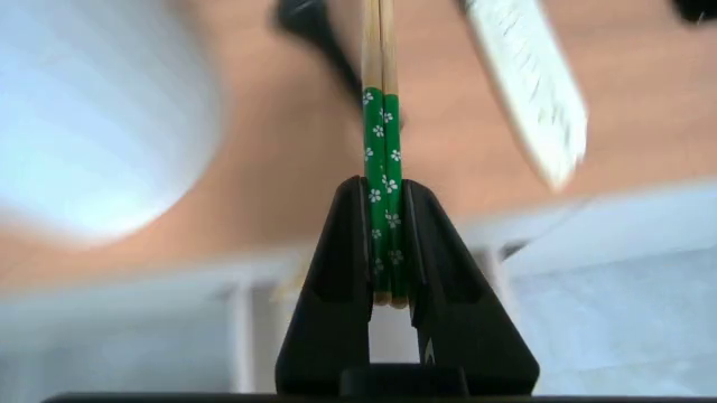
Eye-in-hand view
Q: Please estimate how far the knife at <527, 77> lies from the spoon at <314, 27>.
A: 16.0 centimetres
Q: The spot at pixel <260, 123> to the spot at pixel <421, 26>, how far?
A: 14.3 centimetres
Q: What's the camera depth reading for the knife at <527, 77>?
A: 23.7 centimetres
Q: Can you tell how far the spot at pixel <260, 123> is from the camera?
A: 26.6 centimetres
